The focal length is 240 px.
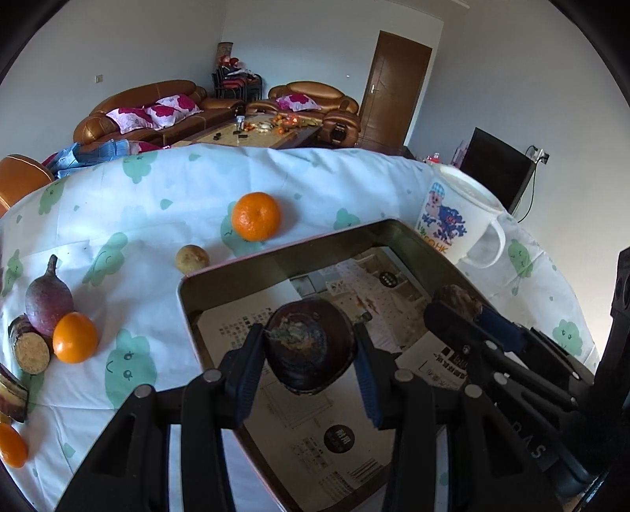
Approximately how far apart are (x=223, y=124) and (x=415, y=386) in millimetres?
2136

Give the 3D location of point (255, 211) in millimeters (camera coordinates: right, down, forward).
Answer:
(-46, -52, 207)

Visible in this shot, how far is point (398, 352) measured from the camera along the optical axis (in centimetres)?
16.8

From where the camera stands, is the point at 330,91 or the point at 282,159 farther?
the point at 330,91

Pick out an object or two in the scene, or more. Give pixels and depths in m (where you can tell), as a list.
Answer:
- open tin (189, 299): 0.142 m
- dark round fruit (309, 347): 0.097 m
- orange (75, 343)

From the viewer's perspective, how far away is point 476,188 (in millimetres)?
241

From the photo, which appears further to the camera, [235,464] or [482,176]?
[482,176]

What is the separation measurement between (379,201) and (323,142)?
2.964 metres

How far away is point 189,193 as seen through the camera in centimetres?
22.0

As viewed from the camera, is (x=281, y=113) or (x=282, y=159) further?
(x=281, y=113)

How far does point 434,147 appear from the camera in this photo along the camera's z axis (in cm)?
259.5

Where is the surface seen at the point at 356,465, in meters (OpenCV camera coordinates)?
(0.029, 0.117, 0.107)

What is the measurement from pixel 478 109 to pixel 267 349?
8.891 ft

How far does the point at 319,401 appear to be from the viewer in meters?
0.136

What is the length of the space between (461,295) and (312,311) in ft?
0.314

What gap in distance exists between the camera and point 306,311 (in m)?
0.105

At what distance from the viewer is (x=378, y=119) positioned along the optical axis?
342.1 centimetres

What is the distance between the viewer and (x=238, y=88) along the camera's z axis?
9.186 feet
